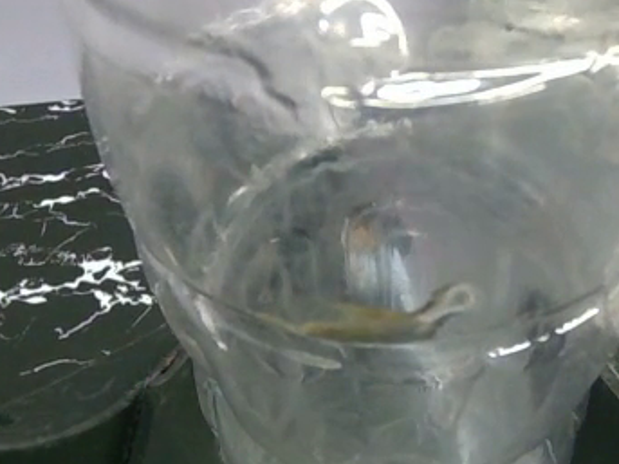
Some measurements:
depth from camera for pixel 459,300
~7.7 centimetres
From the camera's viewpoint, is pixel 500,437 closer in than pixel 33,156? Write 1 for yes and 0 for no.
1
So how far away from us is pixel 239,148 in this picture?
~7.8 centimetres
